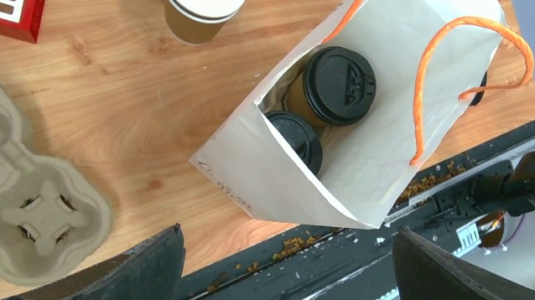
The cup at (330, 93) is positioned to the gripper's right.
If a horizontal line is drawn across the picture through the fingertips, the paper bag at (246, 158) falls above it.
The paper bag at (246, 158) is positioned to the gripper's left.
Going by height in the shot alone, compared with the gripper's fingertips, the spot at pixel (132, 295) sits lower.
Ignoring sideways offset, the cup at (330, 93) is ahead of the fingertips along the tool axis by 0.251 m.
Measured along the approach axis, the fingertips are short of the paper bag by 0.116 m.
